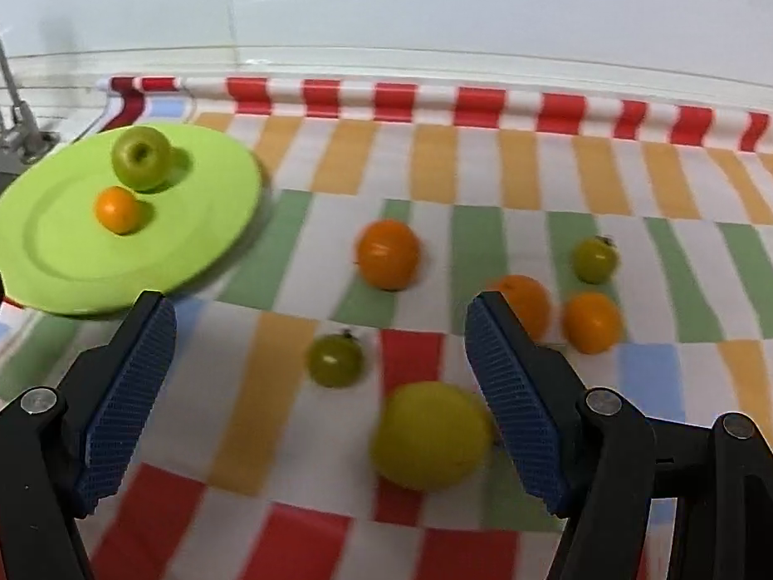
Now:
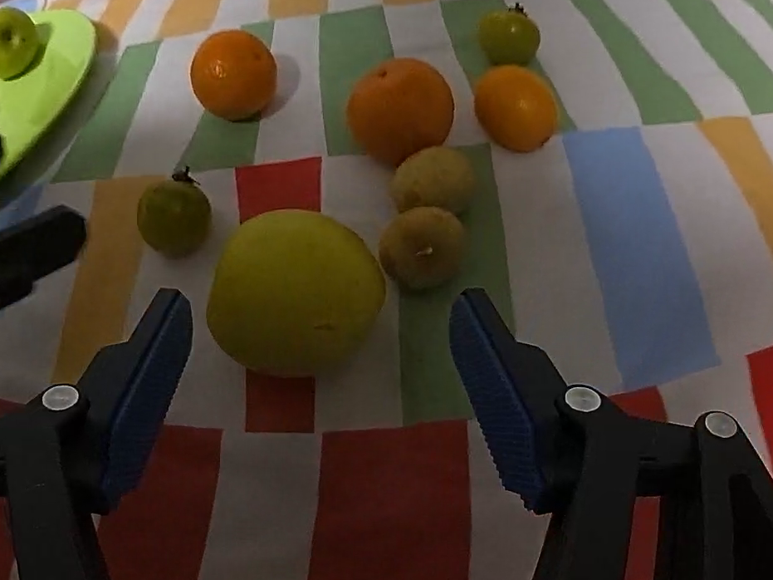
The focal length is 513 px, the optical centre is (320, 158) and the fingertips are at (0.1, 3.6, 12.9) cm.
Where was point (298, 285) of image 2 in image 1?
[445, 434]
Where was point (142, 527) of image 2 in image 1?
out of view
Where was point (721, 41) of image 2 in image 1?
[755, 271]
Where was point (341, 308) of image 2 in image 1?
[464, 451]
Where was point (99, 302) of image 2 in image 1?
[257, 410]
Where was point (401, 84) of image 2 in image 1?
[518, 297]
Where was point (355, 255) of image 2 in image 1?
[476, 416]
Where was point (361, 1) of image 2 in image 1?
[484, 199]
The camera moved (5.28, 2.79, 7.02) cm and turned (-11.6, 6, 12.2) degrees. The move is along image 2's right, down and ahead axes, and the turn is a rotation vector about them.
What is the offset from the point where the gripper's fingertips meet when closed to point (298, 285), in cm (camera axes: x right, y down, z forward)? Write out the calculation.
Same point in image 1: (445, 434)
Lens distortion: too large to triangulate
Estimated depth ≈ 12.7 cm
Right of the camera = (x - centre x) · depth / focal length = (298 - 320) · 12.7 / 513 = -0.5 cm
Down from the camera = (y - centre y) · depth / focal length = (285 - 158) · 12.7 / 513 = 3.1 cm
Offset = (right, down, depth) - fingertips = (-0.5, 3.1, 12.7) - (0.1, 3.6, 12.9) = (-0.6, -0.5, -0.2) cm
Between the fingers? yes
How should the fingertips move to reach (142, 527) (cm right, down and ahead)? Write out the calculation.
Same point in image 1: out of view, so can't triangulate
Estimated depth ≈ 12.0 cm
Right of the camera ≈ -5.5 cm
Down from the camera ≈ 11.3 cm
Offset = (right, down, depth) - fingertips = (-5.5, 11.3, 12.0) - (0.1, 3.6, 12.9) = (-5.6, 7.7, -0.9) cm
Between the fingers? no
